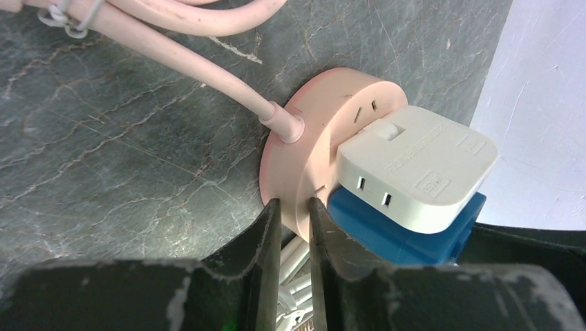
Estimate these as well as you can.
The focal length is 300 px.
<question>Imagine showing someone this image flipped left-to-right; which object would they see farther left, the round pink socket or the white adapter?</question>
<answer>the white adapter</answer>
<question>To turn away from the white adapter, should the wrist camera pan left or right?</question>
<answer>left</answer>
